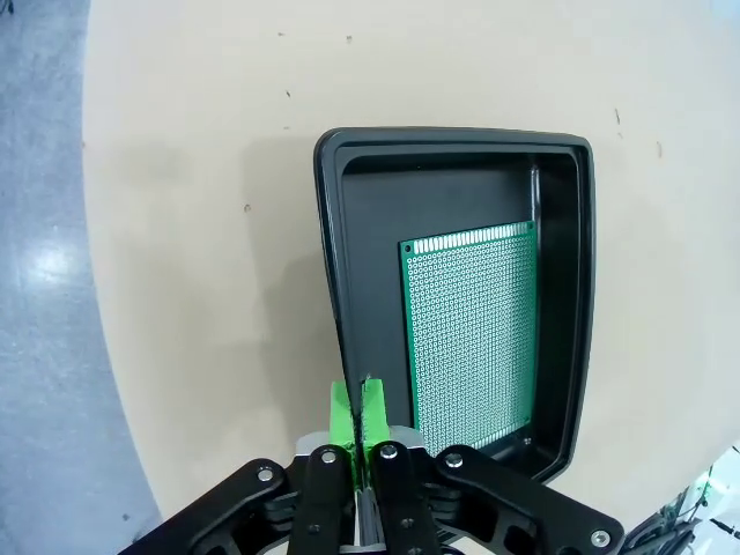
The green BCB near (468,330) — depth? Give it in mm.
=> 179 mm
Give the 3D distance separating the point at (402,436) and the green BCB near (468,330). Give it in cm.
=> 7.4 cm
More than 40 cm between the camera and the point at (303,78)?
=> no
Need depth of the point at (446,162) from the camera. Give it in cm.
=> 15.2 cm
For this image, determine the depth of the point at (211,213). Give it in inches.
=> 6.8 in
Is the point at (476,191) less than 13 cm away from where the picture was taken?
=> no
